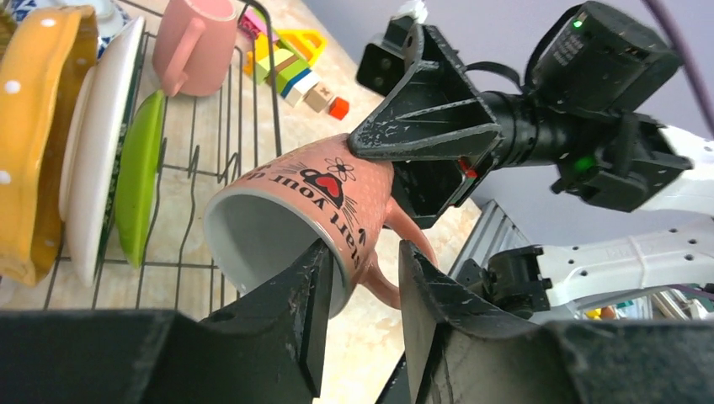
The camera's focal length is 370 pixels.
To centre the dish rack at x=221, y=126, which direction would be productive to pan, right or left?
left

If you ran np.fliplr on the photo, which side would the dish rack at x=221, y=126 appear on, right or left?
right

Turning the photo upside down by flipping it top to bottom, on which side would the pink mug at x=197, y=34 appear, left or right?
left

